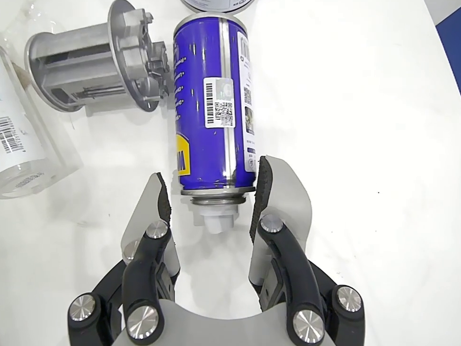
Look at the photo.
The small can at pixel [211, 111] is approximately 4.0 cm in width.
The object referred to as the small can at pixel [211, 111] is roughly 11.2 cm long.
